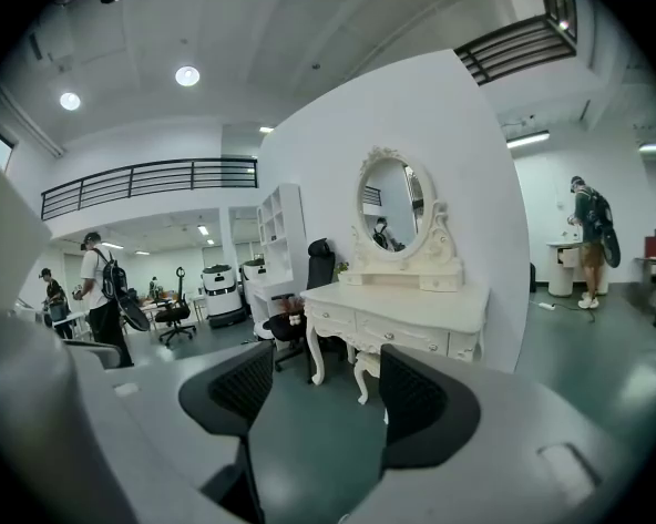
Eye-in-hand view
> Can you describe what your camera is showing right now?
I see a fisheye view of a large indoor space with an ornate dressing table against a partition, office chairs, several people standing around and a railed upper level behind, with dark gripper fingers in the foreground.
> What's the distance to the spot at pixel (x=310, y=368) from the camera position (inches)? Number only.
47.5
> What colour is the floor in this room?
The floor is a greyish green.
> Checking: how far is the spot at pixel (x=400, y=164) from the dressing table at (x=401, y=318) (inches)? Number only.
32.9
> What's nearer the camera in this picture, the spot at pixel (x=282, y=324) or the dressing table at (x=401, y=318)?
dressing table at (x=401, y=318)
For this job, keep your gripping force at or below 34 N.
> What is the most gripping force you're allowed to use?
I may use up to 34 N of gripping force.
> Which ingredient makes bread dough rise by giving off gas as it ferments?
Yeast
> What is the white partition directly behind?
It is directly behind the dressing table with the mirror.
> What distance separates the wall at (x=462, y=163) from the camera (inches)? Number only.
23.3
